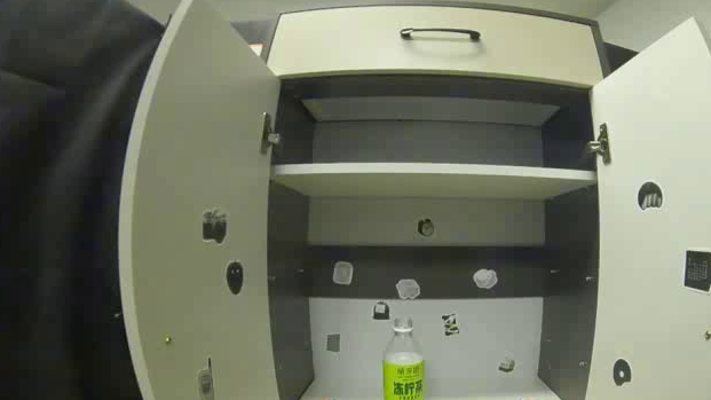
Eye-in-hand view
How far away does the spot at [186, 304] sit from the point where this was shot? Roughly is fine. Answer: Around 0.29 m
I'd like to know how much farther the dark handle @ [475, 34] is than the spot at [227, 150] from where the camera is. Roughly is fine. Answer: Around 0.08 m
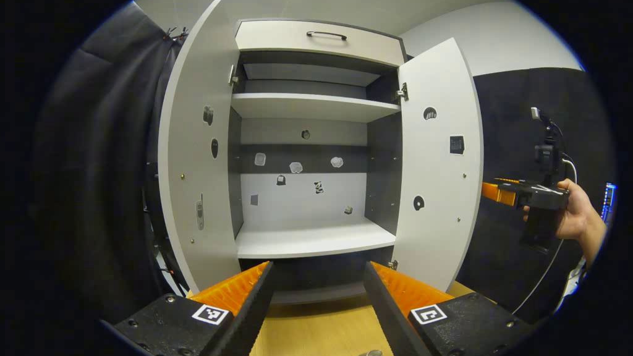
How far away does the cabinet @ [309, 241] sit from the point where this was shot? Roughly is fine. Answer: Around 0.56 m
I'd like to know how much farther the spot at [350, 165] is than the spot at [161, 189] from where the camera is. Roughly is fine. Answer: Around 0.60 m
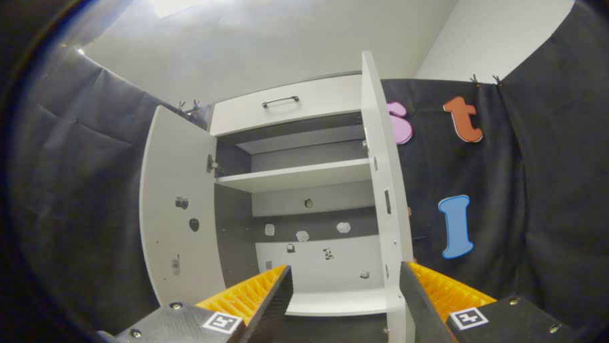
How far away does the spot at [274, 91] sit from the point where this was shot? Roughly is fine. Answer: Around 0.65 m
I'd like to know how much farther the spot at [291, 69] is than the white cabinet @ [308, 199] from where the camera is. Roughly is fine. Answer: Around 1.30 m
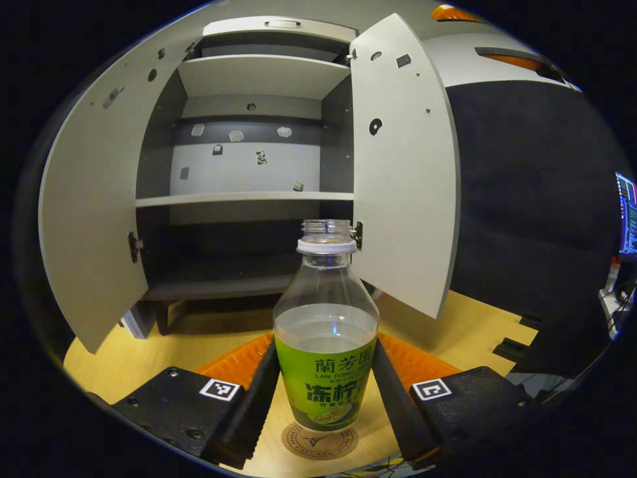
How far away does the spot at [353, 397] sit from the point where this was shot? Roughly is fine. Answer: Around 0.10 m
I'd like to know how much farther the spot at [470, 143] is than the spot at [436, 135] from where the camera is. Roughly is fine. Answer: Around 0.56 m
